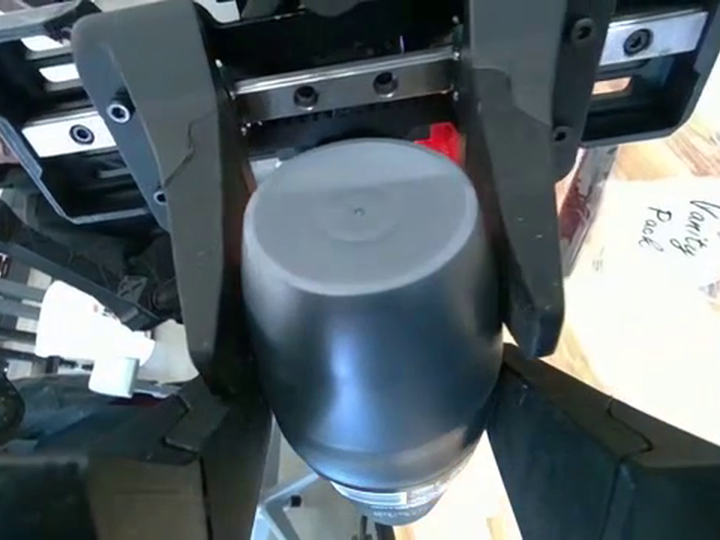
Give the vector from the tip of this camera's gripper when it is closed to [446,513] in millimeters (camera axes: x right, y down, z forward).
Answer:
(71, 195, 319)

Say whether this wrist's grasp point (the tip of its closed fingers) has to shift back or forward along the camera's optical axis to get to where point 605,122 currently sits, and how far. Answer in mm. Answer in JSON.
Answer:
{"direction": "forward", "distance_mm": 35}

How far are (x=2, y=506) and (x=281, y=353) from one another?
0.043m

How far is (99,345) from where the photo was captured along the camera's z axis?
263.1 cm

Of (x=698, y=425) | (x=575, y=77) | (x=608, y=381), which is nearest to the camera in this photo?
(x=575, y=77)

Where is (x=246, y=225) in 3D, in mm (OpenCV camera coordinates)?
(-18, -7, 76)

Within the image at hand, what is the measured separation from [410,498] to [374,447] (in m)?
0.024

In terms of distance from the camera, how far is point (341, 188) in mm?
79

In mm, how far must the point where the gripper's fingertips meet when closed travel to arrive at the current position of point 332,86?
63

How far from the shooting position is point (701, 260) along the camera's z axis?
339 millimetres

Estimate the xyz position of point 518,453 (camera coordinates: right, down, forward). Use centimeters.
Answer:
(2.7, 3.2, 8.6)

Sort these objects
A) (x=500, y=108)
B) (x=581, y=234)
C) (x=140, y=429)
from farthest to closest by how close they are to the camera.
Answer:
(x=581, y=234)
(x=500, y=108)
(x=140, y=429)

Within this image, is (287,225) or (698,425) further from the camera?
(698,425)

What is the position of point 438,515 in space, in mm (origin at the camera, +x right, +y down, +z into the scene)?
(69, 217, 433)

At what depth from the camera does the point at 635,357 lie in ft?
1.201

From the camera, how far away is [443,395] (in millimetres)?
77

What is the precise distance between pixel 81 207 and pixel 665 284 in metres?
0.374

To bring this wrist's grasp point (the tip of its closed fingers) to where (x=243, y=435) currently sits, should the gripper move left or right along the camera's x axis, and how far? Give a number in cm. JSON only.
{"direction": "left", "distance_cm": 2.2}

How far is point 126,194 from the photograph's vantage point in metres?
0.149

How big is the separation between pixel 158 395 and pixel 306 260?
1.509 metres

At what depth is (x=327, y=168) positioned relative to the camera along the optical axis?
0.082 metres

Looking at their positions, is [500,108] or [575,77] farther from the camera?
[575,77]

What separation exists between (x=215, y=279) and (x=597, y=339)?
0.379 meters

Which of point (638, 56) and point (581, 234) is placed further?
point (581, 234)

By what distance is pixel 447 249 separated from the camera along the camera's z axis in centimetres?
6.9

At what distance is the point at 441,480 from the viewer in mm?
92

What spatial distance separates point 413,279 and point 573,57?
0.075 metres
